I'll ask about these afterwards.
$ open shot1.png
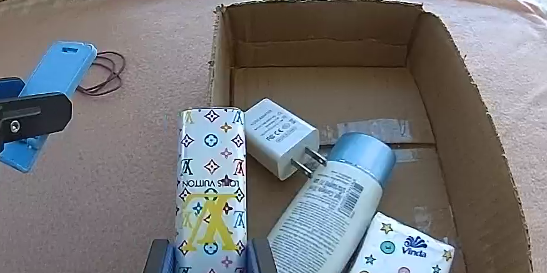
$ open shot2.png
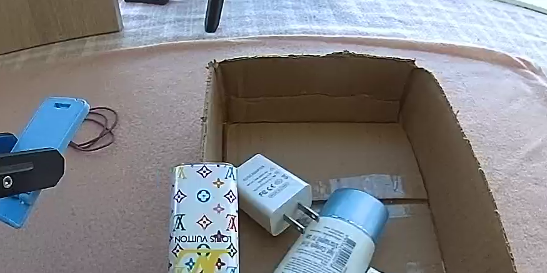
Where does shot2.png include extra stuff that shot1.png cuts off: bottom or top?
top
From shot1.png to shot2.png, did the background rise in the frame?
no
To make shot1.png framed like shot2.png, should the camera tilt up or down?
up
